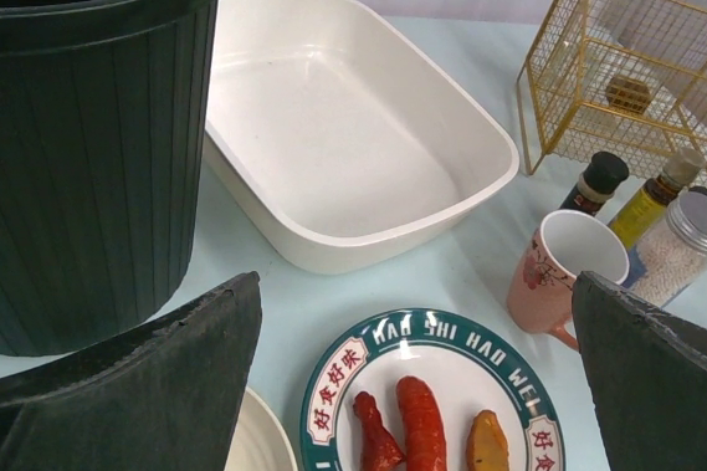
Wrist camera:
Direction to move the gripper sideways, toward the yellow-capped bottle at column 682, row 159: right.
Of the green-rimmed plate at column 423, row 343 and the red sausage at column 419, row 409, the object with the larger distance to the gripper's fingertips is the green-rimmed plate.
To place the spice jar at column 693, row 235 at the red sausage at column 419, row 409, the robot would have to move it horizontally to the left in the image.
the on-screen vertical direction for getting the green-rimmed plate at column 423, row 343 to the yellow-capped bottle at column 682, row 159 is up
